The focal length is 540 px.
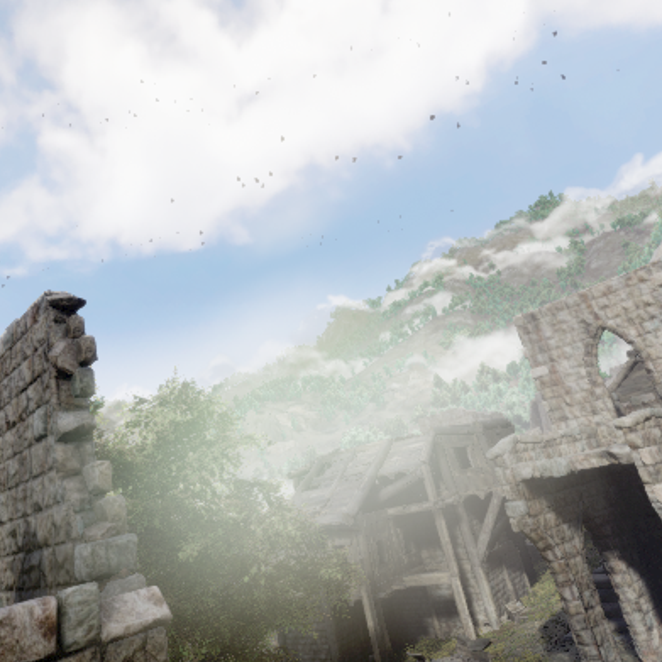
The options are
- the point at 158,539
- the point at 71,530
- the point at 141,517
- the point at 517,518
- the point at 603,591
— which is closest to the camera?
the point at 71,530

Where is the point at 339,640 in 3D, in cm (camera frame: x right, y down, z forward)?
(14, 1252, 2428)

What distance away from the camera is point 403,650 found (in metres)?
27.8

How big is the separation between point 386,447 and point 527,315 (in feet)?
33.3

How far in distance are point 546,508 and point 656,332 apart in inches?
279

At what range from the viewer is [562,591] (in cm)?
1635

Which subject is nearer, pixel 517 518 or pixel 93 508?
pixel 93 508

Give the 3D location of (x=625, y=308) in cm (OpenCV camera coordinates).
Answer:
(996, -92, 1968)

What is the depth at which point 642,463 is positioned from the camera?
14749mm

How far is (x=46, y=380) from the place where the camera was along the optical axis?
6912 mm

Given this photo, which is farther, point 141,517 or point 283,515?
point 283,515

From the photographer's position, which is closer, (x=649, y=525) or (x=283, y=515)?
(x=283, y=515)

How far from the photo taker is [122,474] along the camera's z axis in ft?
39.9

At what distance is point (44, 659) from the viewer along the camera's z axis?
452 centimetres

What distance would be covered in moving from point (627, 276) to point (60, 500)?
62.9ft

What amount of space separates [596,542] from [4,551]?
17.1 meters

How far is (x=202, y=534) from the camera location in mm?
11307

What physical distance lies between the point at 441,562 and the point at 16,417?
928 inches

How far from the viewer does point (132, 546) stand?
19.7 feet

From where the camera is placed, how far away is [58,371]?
6874mm

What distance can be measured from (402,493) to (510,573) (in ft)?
23.6

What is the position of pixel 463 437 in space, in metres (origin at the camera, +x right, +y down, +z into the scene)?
(6.07, 4.84, 27.33)

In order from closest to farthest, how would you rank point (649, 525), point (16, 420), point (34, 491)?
point (34, 491) → point (16, 420) → point (649, 525)
